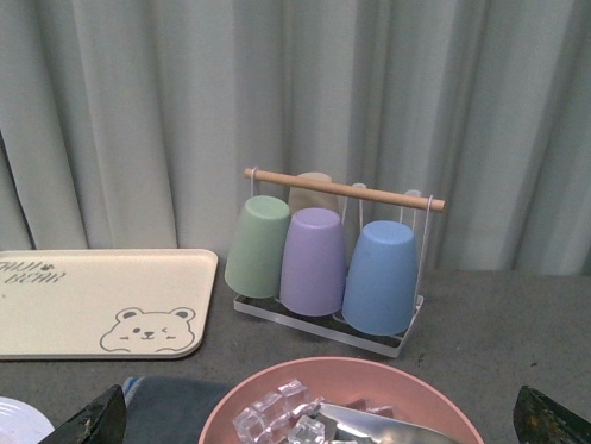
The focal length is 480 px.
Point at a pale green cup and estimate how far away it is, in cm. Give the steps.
Location: (256, 250)
Opposite edges: (249, 297), (265, 196)
Size in pixels = √((265 - 249)² + (297 - 196)²) = 102 px
Physical size ≈ 12.3 cm
Distance = focal length × physical size / size in pixels = 480 × 12.3 / 102 = 57.9 cm
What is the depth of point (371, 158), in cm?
71.1
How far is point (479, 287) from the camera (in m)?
0.709
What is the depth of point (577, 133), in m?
0.666
